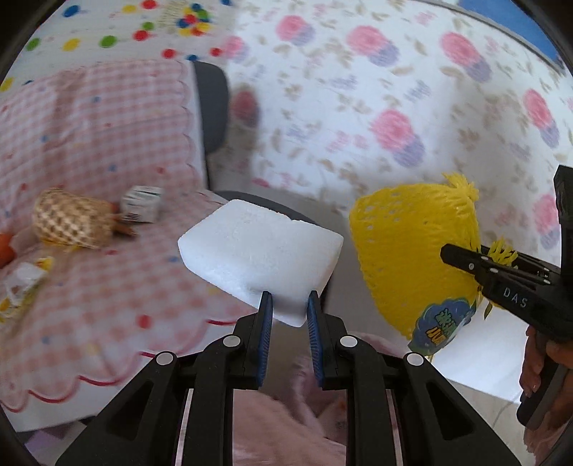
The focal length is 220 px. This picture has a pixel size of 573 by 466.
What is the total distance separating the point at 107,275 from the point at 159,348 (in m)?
0.122

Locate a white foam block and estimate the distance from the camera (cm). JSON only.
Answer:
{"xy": [261, 253], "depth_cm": 13.8}

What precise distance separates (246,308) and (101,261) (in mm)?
209

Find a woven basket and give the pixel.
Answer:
[70,224]

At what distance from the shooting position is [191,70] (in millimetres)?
368

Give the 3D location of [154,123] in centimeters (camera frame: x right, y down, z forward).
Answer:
(-28.5, -25.8, 35.6)

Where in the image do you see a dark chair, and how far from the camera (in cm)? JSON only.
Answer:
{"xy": [211, 108], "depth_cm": 43.6}

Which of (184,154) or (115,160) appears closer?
(115,160)

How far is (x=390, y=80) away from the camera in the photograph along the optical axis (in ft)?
1.289

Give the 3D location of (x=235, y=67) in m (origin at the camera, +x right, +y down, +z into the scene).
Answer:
(-0.194, -0.642, 0.597)

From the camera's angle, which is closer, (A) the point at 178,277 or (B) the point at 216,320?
(B) the point at 216,320

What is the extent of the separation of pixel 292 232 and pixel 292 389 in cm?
29.6

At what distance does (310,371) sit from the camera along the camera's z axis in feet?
1.142

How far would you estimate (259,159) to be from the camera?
2.292 ft

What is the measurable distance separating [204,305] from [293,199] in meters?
0.529

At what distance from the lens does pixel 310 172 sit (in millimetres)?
619

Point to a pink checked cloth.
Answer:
(107,151)

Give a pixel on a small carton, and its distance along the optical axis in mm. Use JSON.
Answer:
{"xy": [141, 204], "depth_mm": 312}

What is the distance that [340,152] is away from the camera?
54.7 cm

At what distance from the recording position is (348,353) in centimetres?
7.0

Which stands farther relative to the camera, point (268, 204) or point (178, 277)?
point (268, 204)

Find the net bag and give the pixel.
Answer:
(412, 258)

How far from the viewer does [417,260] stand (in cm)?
17.9
